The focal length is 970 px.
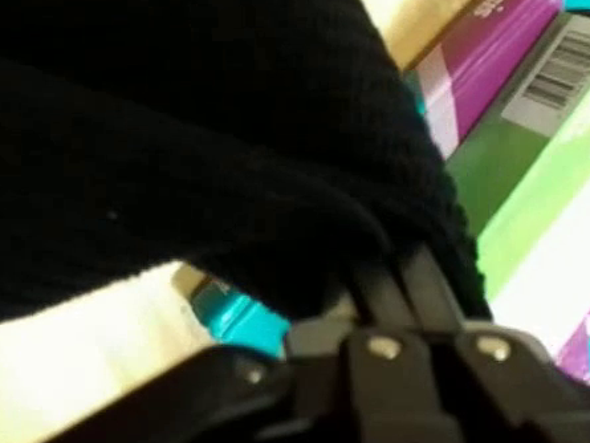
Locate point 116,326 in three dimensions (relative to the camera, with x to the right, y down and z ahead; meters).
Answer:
(-0.066, 0.038, 0.351)

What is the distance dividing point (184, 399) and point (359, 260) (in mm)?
55

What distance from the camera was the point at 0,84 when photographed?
0.200m

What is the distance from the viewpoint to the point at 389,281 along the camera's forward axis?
15.2 cm

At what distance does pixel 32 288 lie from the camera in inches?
8.14

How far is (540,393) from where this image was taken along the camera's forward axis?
0.121 metres

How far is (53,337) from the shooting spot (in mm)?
342

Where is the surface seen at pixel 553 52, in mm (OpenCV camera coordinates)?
(82, -55, 320)

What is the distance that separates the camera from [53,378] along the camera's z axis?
0.348m

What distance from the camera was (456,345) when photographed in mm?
133

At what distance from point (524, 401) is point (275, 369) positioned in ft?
0.099

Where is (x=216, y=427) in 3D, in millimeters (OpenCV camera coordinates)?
(-9, 23, 110)

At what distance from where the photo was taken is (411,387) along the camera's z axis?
120 millimetres

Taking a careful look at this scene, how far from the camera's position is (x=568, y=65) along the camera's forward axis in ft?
1.037
